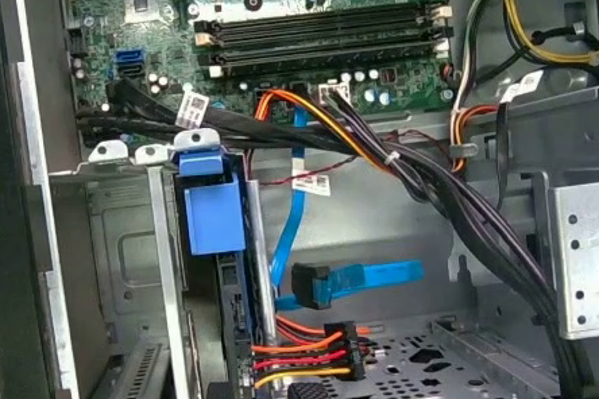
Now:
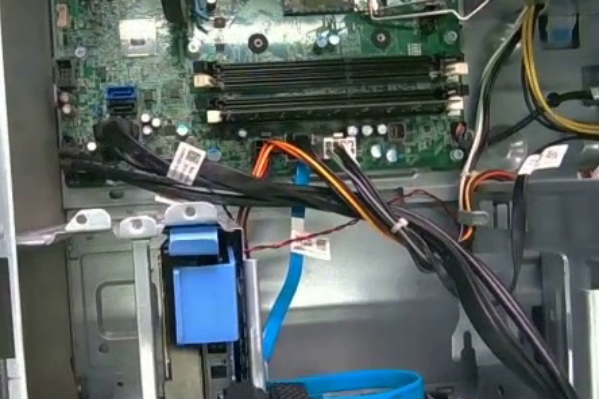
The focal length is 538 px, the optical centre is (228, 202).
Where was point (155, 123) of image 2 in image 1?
[162, 82]
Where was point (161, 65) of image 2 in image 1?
[164, 28]
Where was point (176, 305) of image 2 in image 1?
[188, 220]
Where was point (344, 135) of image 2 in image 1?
[338, 81]
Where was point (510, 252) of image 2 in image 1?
[496, 175]
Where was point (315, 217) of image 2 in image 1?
[314, 157]
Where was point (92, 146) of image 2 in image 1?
[105, 107]
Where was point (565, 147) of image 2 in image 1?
[541, 72]
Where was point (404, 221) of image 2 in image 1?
[396, 154]
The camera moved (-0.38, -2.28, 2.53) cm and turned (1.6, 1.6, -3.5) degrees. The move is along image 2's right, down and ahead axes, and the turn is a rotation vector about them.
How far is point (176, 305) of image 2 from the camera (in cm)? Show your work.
Same point in image 1: (188, 220)
Lens distortion: small
With the camera's turn undone = (188, 220) rotated by (-1.6, -1.6, 3.5) degrees = (171, 232)
Disparity in y = 232 - 305 = -73 px
Pixels from centre = 232 - 202 = 30 px
Depth = (focal length * move down - pixels from centre * move ahead) / disparity = (538 * (-2.28) - 30 * 2.53) / (-73) = (-1226.64 - 75.9) / (-73) = -1302.54 / (-73) = 17.8 cm
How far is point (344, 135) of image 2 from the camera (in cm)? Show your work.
Same point in image 1: (338, 81)
Lens distortion: small
With the camera's turn undone = (338, 81) rotated by (-1.6, -1.6, 3.5) degrees = (328, 104)
Disparity in y = 104 - 135 = -31 px
Pixels from centre = 104 - 202 = -98 px
Depth = (focal length * move down - pixels from centre * move ahead) / disparity = (538 * (-2.28) - (-98) * 2.53) / (-31) = (-1226.64 - (-247.94)) / (-31) = -978.7 / (-31) = 31.6 cm
